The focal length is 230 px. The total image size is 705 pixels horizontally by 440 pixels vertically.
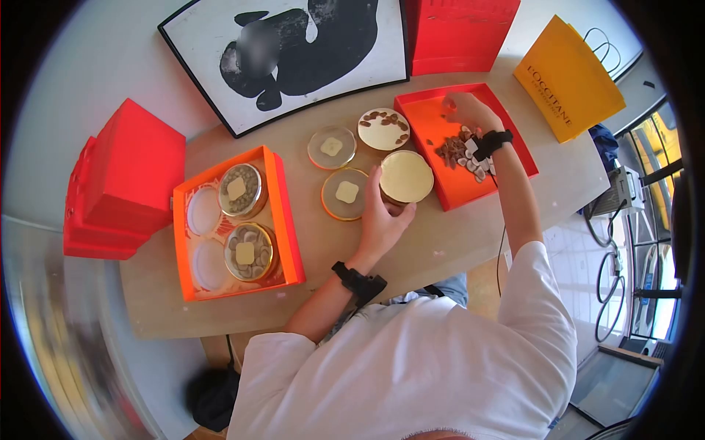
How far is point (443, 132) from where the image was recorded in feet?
1.524

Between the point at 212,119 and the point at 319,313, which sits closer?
the point at 319,313

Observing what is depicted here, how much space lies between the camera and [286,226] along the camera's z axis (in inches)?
17.03

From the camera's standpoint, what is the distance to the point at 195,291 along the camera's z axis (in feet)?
1.398

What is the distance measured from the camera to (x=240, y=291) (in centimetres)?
42.1

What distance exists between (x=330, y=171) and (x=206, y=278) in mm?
377

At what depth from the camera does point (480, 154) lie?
36.5 cm

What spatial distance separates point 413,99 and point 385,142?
15.0cm

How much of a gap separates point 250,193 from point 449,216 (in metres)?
0.412

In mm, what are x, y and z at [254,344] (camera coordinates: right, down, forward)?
(-165, 212, 343)

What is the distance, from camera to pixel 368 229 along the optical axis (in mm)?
406

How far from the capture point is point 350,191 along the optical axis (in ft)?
1.486

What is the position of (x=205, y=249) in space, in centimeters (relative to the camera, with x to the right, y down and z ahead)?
(-32.1, 5.1, 44.0)

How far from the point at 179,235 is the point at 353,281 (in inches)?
16.16

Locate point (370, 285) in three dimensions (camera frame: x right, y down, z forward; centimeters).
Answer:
(4.6, 11.0, 41.0)

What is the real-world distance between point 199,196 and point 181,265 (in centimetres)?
17.5

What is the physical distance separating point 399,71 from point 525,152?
37.8 cm

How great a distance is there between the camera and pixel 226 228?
43.9 cm

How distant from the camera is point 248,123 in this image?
1.623 feet
